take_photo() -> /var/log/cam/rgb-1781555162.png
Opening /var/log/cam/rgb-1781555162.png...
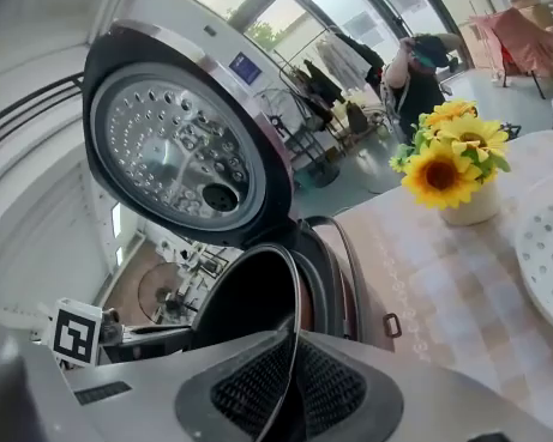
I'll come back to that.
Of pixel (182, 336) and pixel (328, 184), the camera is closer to pixel (182, 336).
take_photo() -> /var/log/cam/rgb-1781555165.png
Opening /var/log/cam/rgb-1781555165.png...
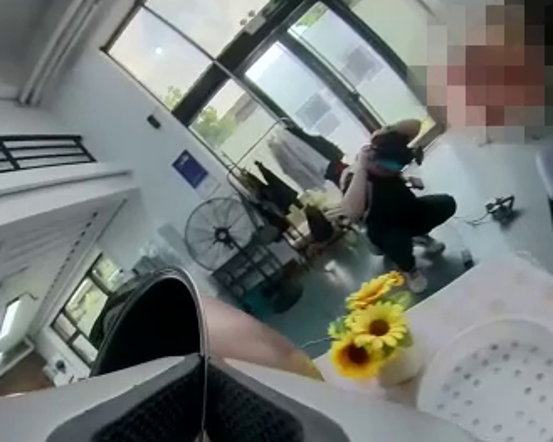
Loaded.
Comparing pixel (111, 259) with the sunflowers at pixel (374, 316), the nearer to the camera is the sunflowers at pixel (374, 316).
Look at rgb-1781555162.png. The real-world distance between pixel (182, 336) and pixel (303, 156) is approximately 3.18 metres.
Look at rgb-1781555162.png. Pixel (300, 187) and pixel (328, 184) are 0.84 metres apart.
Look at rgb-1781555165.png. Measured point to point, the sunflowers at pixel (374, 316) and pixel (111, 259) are 4.32 metres apart.
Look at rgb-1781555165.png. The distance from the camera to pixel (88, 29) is 2.70 metres.
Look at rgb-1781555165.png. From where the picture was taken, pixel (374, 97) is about 3.23 metres away.
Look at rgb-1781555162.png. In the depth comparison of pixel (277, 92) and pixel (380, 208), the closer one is pixel (380, 208).
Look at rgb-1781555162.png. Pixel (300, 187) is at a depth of 3.30 metres.
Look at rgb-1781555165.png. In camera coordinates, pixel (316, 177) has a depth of 2.96 metres.
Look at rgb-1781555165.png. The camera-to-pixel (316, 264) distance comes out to 3.11 metres.
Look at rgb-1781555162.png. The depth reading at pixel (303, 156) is 3.07 metres.
